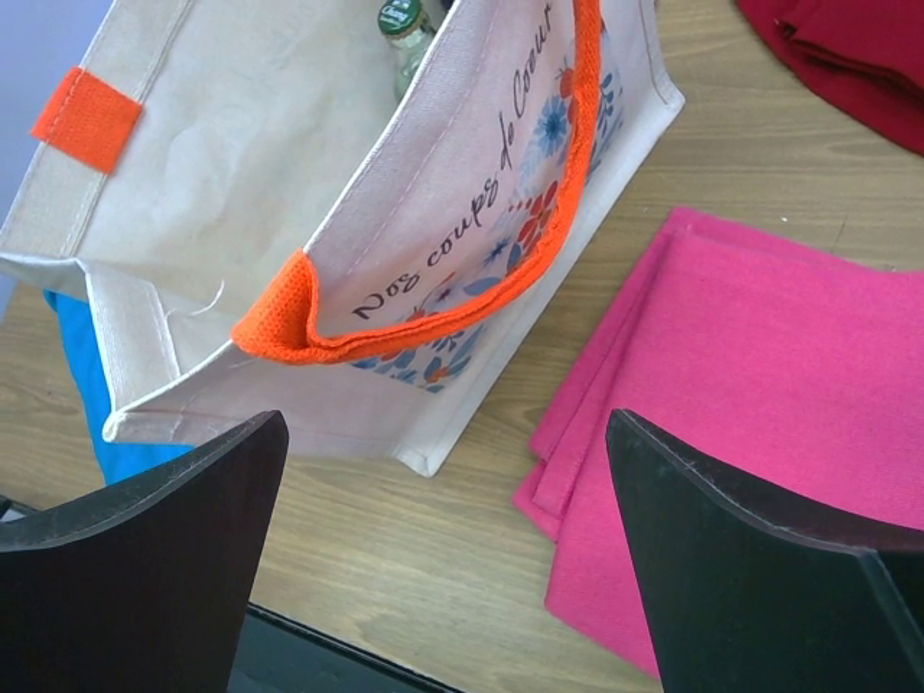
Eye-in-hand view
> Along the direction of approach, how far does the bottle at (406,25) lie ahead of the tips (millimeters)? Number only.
257
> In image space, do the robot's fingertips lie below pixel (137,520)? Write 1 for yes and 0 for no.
0
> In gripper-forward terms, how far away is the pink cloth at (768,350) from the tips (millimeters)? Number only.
128
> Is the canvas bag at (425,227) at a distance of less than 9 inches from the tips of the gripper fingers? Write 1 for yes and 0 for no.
1
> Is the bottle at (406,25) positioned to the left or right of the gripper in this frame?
left
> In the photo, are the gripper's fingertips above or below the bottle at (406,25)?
below
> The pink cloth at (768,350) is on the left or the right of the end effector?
right
